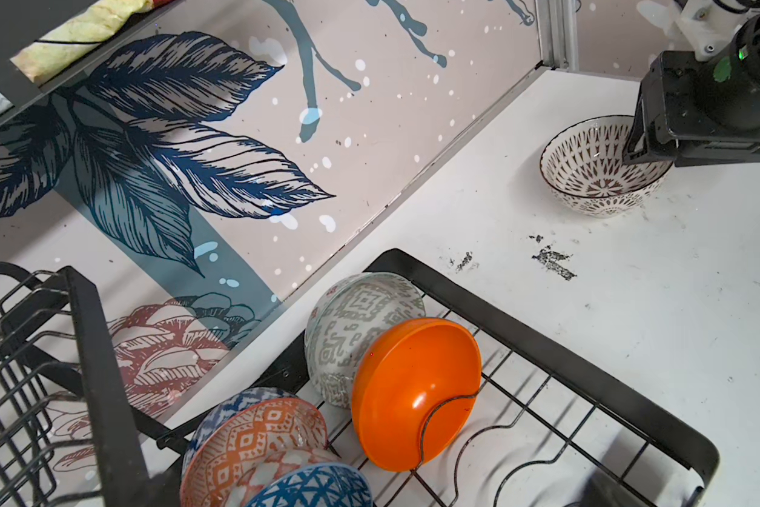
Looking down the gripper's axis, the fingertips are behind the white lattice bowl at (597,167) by 37 cm.
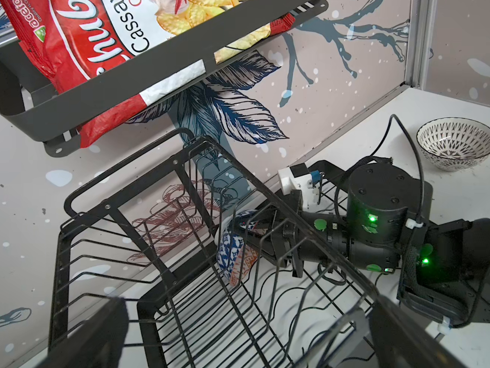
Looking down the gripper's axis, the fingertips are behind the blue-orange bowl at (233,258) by 20 cm.
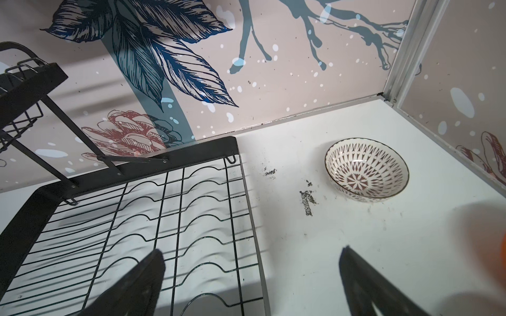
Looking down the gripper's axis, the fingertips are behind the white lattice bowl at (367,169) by 21 cm.
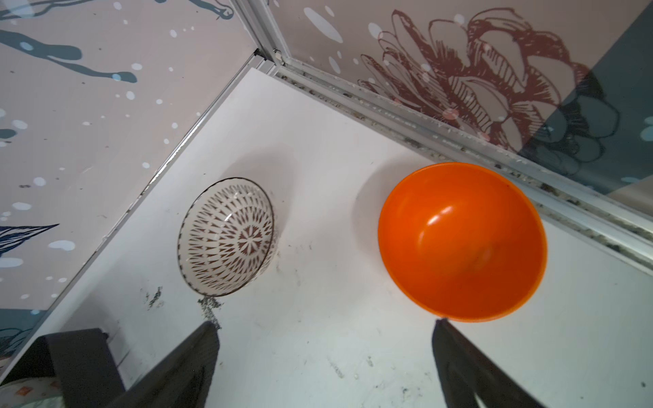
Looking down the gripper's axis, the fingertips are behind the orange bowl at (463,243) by 10 cm.
